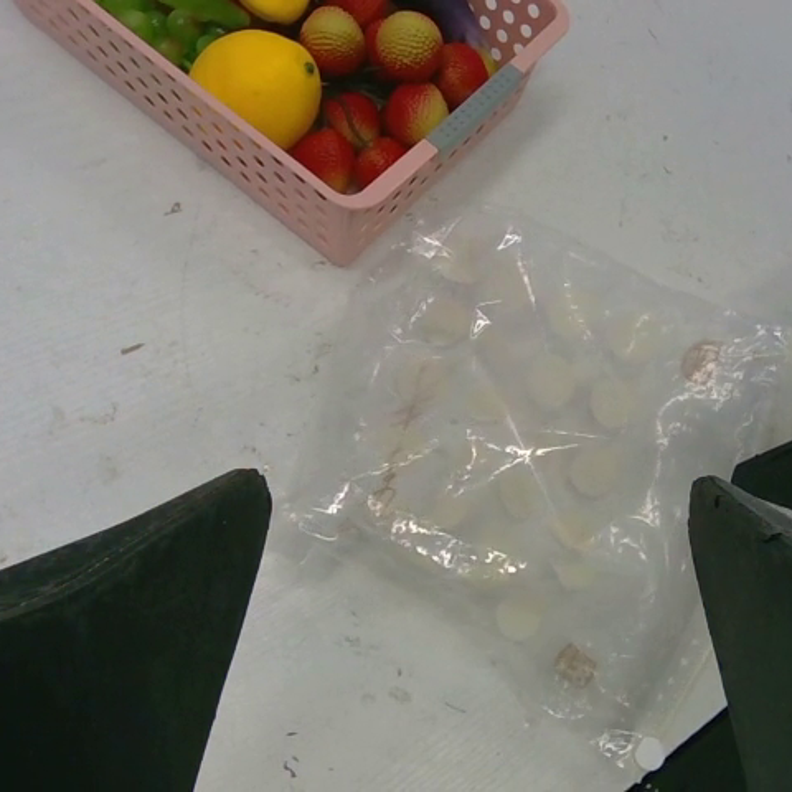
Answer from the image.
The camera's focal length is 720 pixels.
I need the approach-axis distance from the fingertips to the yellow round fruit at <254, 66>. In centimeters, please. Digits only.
30.1
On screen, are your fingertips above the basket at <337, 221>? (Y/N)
N.
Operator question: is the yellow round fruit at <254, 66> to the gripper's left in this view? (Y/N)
Y.
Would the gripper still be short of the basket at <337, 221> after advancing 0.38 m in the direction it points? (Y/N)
N.
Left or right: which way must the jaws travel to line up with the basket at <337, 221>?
left
